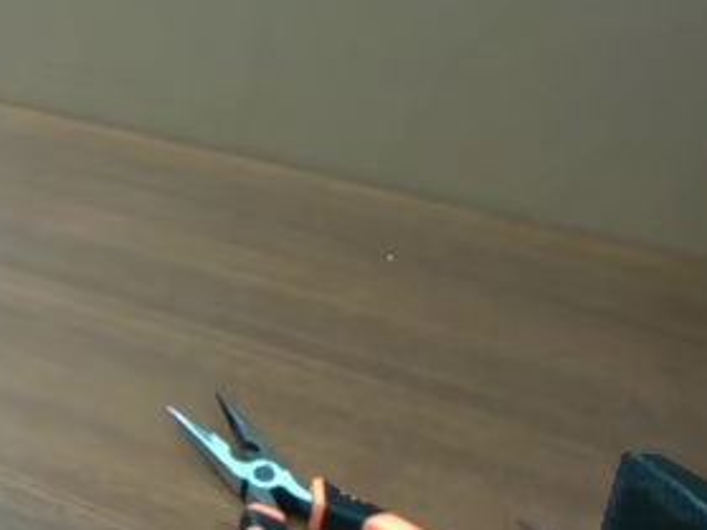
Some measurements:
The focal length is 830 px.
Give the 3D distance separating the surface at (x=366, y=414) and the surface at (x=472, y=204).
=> 10.7 inches
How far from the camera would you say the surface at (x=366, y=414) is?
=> 16.5 inches
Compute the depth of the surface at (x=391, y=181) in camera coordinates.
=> 25.6 inches
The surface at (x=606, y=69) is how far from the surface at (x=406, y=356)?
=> 10.1 inches
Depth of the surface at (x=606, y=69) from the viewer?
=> 22.9 inches
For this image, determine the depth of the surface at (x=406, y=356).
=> 18.4 inches
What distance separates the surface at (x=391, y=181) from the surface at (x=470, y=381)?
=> 9.2 inches
